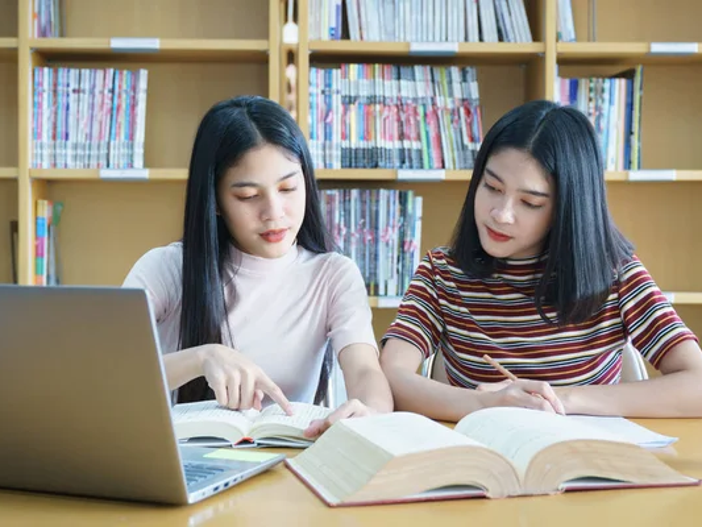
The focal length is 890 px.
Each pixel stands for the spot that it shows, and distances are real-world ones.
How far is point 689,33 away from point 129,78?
166cm

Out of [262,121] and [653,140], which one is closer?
[262,121]

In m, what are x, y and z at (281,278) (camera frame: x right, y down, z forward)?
(-0.12, 0.03, 1.55)

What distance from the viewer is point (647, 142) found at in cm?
273

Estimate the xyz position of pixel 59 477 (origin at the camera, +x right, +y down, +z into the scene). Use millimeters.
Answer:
(-243, 179, 748)

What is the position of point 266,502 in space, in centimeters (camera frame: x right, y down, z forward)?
(-7, 20, 76)

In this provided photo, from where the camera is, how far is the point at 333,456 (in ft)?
2.77

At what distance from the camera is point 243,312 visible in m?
1.52

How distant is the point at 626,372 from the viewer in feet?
5.23

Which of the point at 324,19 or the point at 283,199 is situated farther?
the point at 324,19

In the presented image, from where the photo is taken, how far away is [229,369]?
3.61 feet

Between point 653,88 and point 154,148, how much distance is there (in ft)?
4.98

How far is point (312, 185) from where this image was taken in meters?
1.53

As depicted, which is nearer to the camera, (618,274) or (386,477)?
(386,477)

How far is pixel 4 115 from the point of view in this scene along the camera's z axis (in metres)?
2.66

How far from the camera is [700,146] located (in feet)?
8.90

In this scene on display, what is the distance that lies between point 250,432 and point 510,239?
2.03ft

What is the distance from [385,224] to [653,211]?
0.87m

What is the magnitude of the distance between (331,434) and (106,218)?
1971 millimetres

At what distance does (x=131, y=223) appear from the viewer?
2.71 m

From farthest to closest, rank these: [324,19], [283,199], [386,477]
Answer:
[324,19] > [283,199] > [386,477]

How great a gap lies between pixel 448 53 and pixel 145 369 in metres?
1.92

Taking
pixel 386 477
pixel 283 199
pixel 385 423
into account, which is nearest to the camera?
pixel 386 477
